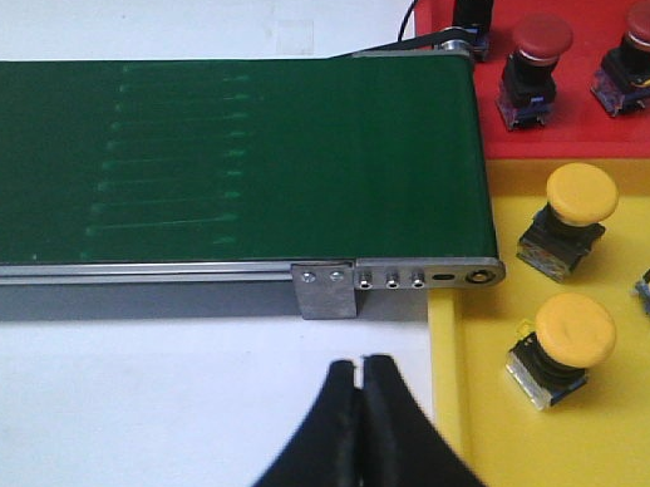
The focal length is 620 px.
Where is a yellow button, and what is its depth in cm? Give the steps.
Pixel: (574, 328)
Edge pixels: (549, 356), (600, 305)
Apparent span = sqrt((600 - 549)**2 + (356 - 305)**2) = 72 px
True span ~ 3.7 cm
Depth = focal length * true span / apparent span = 620 * 3.7 / 72 = 31.9 cm
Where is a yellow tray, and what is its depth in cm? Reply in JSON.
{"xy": [646, 462], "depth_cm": 33.7}
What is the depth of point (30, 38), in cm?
51.7
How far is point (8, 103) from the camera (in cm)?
38.2
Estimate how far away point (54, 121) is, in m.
0.38
